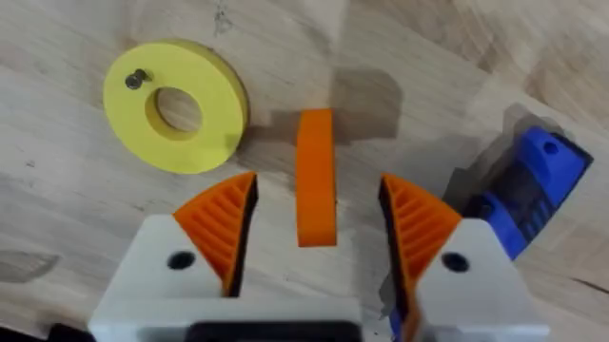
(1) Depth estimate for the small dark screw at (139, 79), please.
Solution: approx. 0.202 m
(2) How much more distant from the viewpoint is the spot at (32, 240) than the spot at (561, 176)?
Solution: approx. 0.103 m
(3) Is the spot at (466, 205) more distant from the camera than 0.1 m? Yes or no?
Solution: yes
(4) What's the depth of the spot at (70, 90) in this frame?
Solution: approx. 0.236 m
